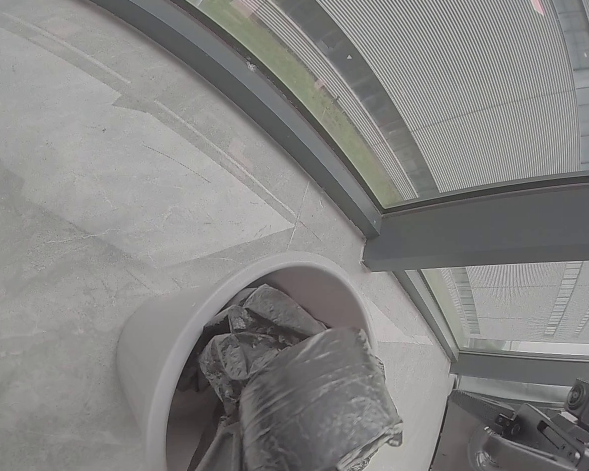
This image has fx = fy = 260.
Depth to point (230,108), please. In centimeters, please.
47.8
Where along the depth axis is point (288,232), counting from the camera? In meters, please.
0.548
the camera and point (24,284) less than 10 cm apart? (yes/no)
no
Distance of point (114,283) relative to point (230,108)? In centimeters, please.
37.9
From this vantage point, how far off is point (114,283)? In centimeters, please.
27.7
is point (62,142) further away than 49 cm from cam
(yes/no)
no
